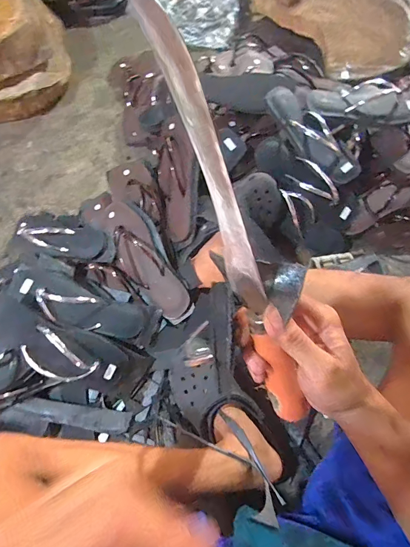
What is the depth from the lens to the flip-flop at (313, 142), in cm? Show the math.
Edge pixels: (272, 89), (348, 183)
Actual span parallel to the image plane ≈ 23.2 cm
Apparent span = √((348 − 272)² + (183 − 89)²) = 121 px
Focal length ≈ 350 px
Distance = focal length × actual span / apparent span = 350 × 23.2 / 121 = 67.1 cm
